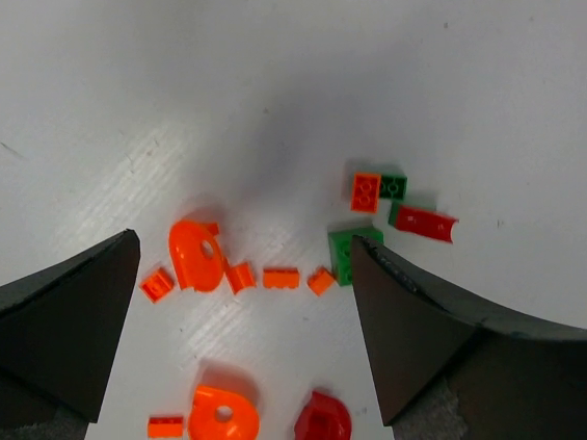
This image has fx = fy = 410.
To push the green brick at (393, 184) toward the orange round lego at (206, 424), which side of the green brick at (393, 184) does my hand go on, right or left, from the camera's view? right
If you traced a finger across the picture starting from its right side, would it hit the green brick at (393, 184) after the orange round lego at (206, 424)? no
